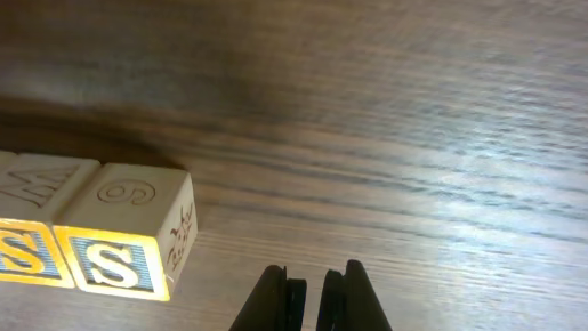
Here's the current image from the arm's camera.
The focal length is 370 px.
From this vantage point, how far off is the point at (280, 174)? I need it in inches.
5.1
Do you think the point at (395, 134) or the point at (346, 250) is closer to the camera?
point at (395, 134)
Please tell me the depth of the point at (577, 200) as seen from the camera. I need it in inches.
4.9
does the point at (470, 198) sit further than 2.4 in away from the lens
yep
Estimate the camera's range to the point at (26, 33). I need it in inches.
4.2
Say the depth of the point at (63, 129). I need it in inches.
4.9
